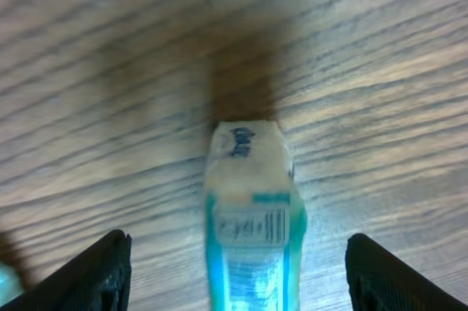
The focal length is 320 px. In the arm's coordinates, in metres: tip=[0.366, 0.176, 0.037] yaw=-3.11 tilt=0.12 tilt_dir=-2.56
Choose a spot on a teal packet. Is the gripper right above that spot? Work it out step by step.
Teal packet: pixel (255, 211)
Spot straight below the gripper: (246, 249)
Gap right in the image ≈ 0.002 m
Gap up in the image ≈ 0.019 m
Image right, in the arm's axes = (cos(yaw), sin(yaw)) = (cos(-3.11), sin(-3.11)) = (-1.000, -0.032)
Image up, in the arm's axes = (-sin(yaw), cos(yaw)) = (0.032, -1.000)
Move = gap right × image right + gap up × image up = 0.002 × (-1.000, -0.032) + 0.019 × (0.032, -1.000) = (-0.001, -0.019) m
New position = tip + move = (0.366, 0.176) + (-0.001, -0.019) = (0.365, 0.157) m
Distance to move = √((-0.001)² + (-0.019)²) = 0.019 m
Lined up (within 0.02 m)? 0.019 < 0.02, so yes
